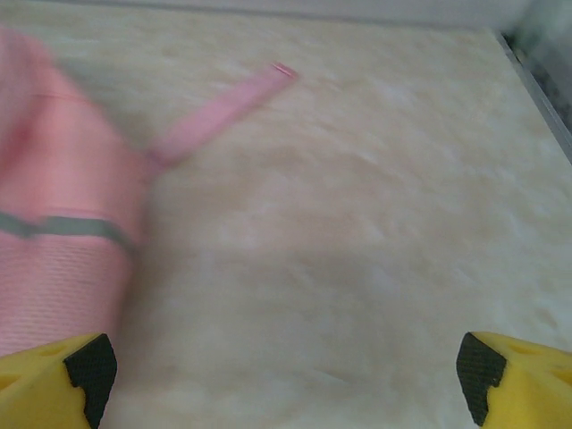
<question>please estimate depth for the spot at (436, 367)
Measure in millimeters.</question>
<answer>approximately 203 mm</answer>
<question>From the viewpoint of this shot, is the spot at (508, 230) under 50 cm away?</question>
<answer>yes</answer>
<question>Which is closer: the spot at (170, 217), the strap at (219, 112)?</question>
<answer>the spot at (170, 217)</answer>
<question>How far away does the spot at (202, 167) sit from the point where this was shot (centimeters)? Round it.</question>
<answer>approximately 27 cm</answer>
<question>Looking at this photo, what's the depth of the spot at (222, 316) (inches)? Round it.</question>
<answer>approximately 8 in</answer>
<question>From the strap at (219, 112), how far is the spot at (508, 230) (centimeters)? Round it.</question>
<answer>approximately 25 cm</answer>
